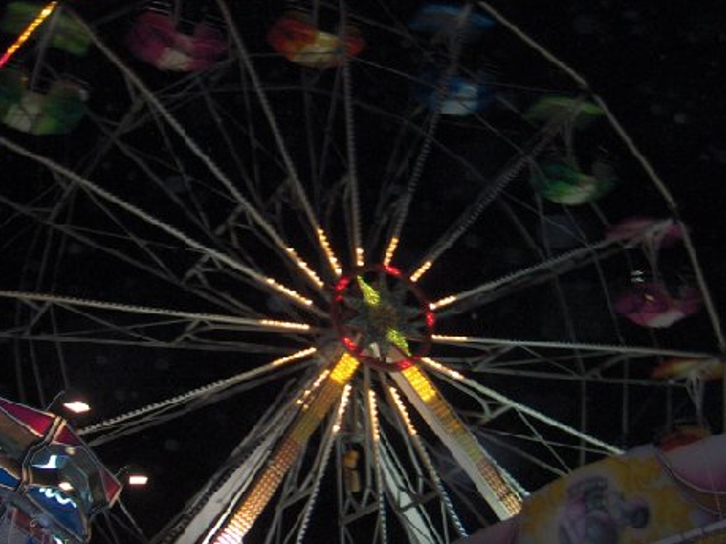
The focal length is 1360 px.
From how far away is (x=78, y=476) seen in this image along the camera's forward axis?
8.84 meters

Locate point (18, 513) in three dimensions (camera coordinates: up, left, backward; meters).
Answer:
(-1.54, 2.21, -8.70)

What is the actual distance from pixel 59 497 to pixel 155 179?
6276 millimetres

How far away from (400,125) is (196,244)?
2.99 m

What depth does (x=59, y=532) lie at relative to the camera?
9137mm

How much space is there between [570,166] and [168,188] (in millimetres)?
4564

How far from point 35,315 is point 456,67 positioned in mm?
5319

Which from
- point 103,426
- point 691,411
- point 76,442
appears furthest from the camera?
point 691,411

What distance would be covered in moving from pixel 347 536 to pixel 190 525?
2905mm

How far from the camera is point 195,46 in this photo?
14284 mm

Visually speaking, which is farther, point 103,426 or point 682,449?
point 103,426

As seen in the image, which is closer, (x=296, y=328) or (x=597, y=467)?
(x=597, y=467)

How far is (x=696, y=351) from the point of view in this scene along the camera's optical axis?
15907 millimetres

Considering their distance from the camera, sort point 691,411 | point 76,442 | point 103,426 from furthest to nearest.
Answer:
point 691,411 > point 103,426 > point 76,442

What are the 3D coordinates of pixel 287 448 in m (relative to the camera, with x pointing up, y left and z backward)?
(-1.79, 0.77, -13.89)

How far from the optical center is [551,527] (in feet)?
35.2

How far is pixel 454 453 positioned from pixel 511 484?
0.70 m

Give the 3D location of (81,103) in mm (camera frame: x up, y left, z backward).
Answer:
(1722, 2876, -13840)

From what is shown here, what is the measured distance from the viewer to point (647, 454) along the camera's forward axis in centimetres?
978

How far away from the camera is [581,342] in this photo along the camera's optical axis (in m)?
15.0

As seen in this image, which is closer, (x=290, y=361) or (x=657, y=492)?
(x=657, y=492)

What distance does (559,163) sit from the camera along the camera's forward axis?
15645 mm

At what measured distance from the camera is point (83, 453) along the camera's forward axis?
890 centimetres
